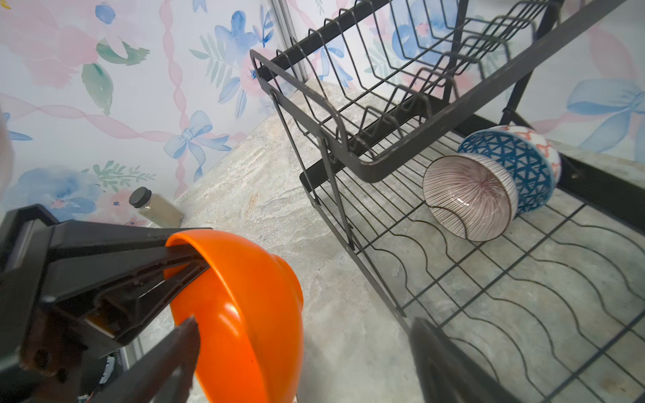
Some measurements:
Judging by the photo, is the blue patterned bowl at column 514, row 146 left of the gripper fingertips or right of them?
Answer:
right
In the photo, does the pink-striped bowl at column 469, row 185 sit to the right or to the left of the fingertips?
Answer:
right
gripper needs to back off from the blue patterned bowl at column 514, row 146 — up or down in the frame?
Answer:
down
